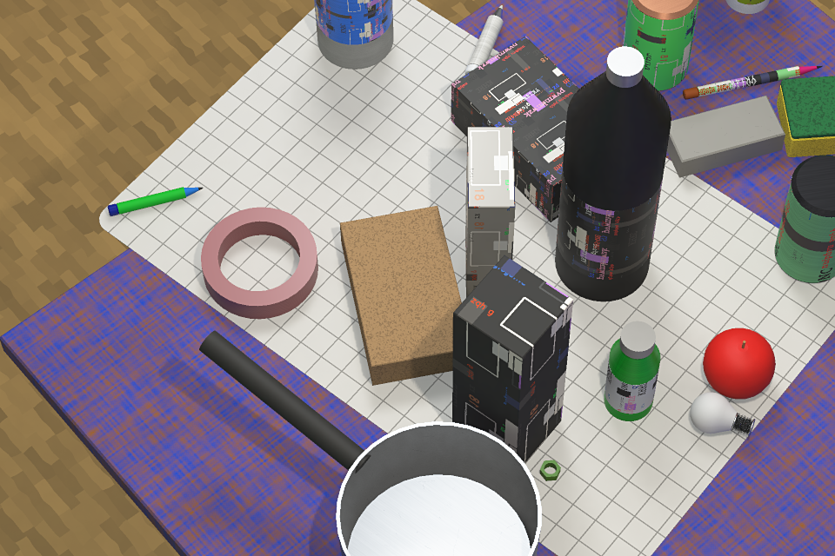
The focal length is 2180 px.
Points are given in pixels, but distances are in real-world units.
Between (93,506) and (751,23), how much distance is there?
42.21 inches

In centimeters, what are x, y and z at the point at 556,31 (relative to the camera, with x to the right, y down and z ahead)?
(13.9, -24.6, 217.5)

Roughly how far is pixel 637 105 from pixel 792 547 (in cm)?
41.3

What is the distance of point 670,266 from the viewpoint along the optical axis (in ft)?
6.663

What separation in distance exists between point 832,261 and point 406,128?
43.0 cm

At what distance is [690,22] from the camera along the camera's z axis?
2054mm

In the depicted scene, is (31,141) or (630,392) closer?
(630,392)

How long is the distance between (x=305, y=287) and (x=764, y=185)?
451 millimetres

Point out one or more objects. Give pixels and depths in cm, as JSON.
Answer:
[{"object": "box", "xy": [489, 201], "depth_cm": 185.8}, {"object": "bulb", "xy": [718, 415], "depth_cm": 191.2}]

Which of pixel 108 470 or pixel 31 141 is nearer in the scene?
pixel 108 470

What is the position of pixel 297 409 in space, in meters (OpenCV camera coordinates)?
(-0.101, 0.111, 1.837)

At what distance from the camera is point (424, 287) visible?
6.494 feet

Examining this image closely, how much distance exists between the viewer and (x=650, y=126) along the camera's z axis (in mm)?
1806

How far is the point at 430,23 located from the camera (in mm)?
2181

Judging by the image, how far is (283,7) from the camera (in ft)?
10.297

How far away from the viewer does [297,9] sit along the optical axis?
3.137 metres

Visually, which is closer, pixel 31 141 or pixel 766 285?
pixel 766 285

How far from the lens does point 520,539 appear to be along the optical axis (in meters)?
1.885
